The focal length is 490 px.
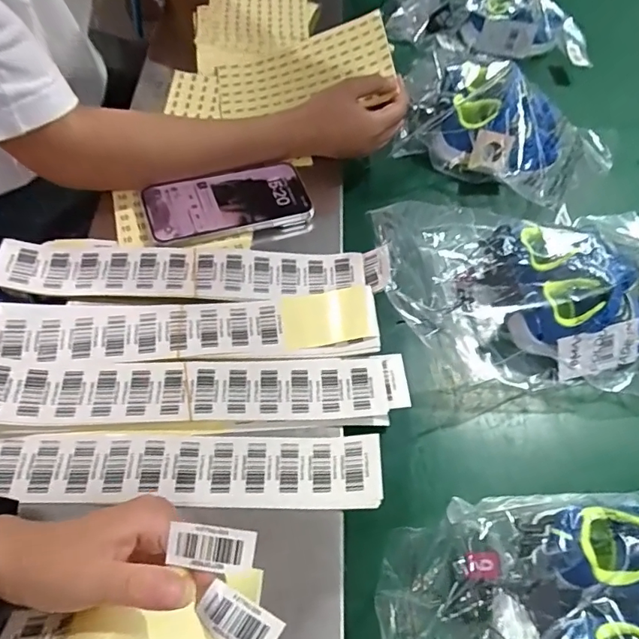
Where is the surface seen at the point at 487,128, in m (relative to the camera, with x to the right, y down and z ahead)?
(0.193, -0.217, 0.560)

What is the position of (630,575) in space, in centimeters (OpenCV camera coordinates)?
(22.1, 18.2, 33.1)

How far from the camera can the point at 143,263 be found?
1.495 ft

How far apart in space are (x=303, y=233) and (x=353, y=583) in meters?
0.33

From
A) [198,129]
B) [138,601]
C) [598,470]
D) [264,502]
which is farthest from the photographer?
[198,129]

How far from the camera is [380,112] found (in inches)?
20.40

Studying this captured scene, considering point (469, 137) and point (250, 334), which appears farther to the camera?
point (469, 137)

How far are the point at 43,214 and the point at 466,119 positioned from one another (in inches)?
23.21

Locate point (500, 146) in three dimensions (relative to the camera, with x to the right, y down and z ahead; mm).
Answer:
(209, -199, 564)

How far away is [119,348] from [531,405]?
37.4 centimetres

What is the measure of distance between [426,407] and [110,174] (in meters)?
0.37

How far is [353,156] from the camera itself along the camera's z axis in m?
0.56

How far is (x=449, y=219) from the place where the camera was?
1.579 ft

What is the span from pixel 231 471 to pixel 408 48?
2.169 feet

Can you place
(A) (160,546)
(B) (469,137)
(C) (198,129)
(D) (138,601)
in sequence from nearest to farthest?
(D) (138,601) → (A) (160,546) → (C) (198,129) → (B) (469,137)

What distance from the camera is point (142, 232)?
48.3 cm

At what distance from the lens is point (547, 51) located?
29.55 inches

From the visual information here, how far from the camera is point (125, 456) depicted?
0.37 m

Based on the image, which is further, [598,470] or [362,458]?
[598,470]

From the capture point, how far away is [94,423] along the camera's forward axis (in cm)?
38.4

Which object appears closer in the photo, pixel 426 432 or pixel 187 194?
pixel 426 432

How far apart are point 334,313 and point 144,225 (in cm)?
20.2

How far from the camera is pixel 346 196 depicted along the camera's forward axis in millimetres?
575
